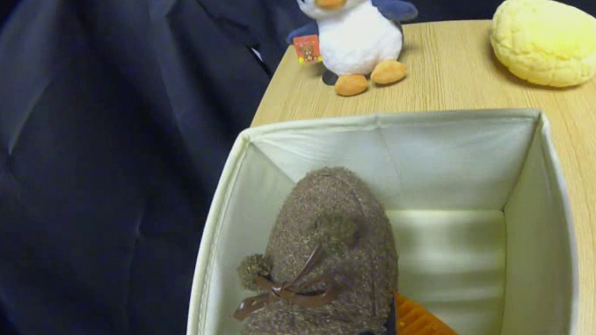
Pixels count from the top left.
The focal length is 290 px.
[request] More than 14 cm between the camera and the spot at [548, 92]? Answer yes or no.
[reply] Yes
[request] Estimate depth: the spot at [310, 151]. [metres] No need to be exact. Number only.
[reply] 0.22
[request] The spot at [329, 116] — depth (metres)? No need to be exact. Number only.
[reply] 0.44
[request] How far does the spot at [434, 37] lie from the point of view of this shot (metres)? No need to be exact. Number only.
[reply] 0.42
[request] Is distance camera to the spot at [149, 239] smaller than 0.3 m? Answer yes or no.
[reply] No
